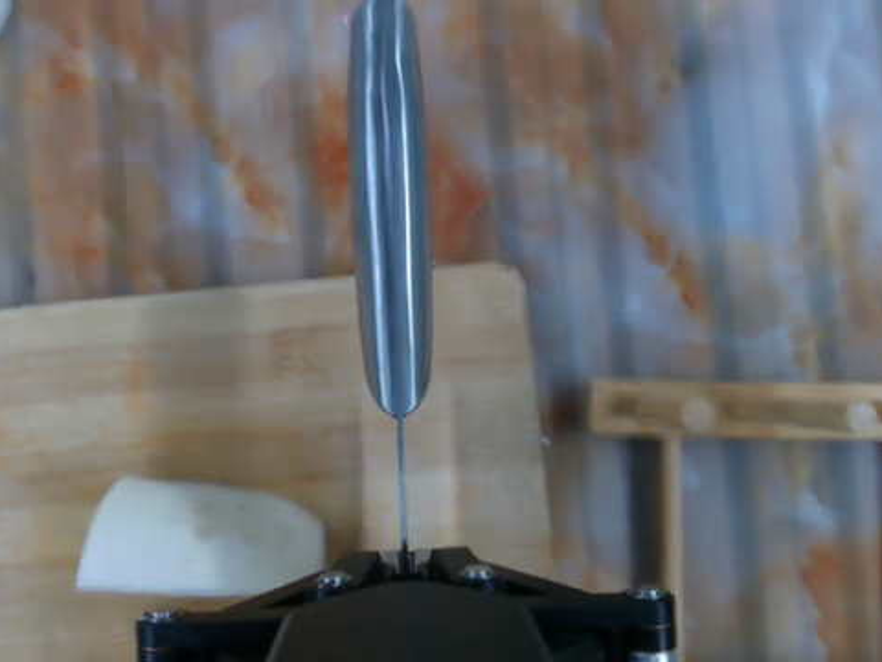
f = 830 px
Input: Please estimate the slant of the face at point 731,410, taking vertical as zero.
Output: 84°
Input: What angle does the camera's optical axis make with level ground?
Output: 85°
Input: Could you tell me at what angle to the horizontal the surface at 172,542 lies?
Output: 28°
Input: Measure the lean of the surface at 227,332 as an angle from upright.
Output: 89°
